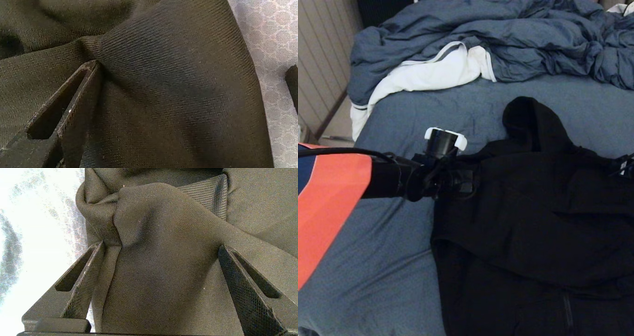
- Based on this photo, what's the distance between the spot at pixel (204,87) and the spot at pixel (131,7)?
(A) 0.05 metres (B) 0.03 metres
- (A)
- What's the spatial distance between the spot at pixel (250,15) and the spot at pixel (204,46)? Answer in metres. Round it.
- 0.04 metres
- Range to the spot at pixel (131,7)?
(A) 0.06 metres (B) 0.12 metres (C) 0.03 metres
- (B)
